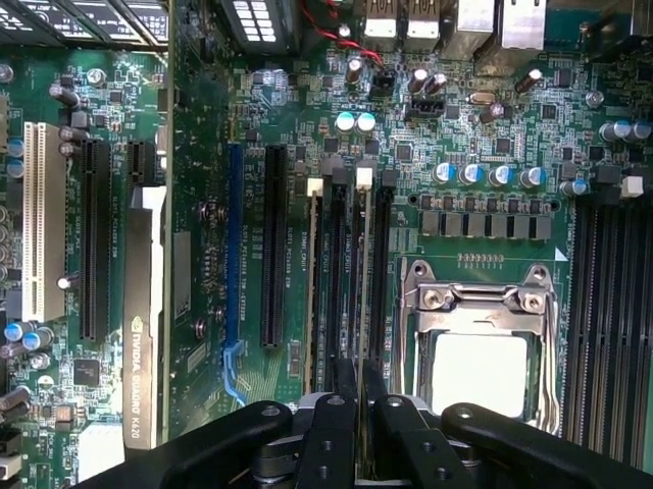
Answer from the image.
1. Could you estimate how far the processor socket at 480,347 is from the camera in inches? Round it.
7 in
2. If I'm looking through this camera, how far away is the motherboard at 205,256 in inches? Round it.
6 in
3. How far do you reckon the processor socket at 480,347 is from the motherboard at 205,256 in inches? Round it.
5 in
